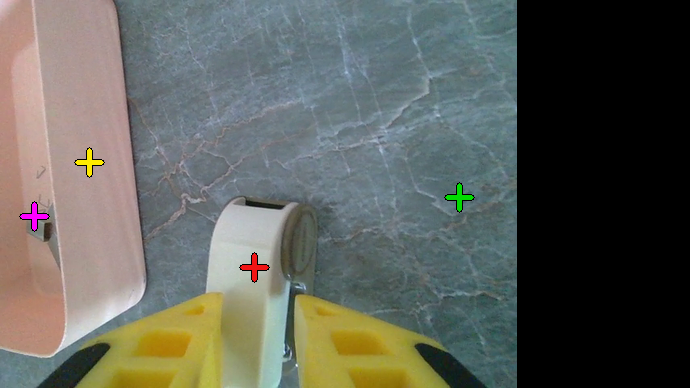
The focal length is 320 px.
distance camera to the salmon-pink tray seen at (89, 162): 13.3 cm.
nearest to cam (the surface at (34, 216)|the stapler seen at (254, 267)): The stapler seen at (254, 267).
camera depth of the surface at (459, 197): 9.2 cm.
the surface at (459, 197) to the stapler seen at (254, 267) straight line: 6.3 cm.
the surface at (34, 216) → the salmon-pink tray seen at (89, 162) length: 10.6 cm.
